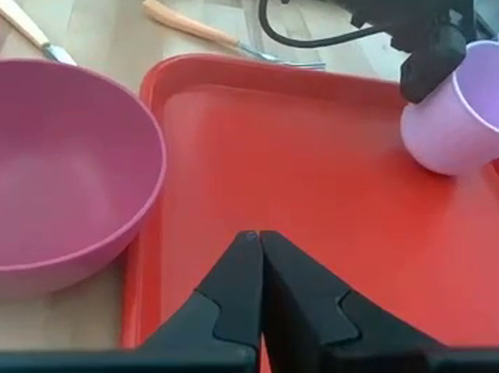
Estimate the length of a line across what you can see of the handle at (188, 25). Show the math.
True span ≈ 10.4 cm
Endpoints: (143, 4), (232, 46)
Span in pixels = √((232 − 143)² + (46 − 4)²) = 98 px
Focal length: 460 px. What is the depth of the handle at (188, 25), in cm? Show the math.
Distance from the camera = focal length × true span ÷ span in pixels = 460 × 10.4 ÷ 98 = 48.8 cm
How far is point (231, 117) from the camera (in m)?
0.406
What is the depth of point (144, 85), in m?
0.378
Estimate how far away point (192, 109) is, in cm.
40.1
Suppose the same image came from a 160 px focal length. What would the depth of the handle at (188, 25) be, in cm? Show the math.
Distance from the camera = focal length × true span ÷ span in pixels = 160 × 10.4 ÷ 98 = 17.0 cm
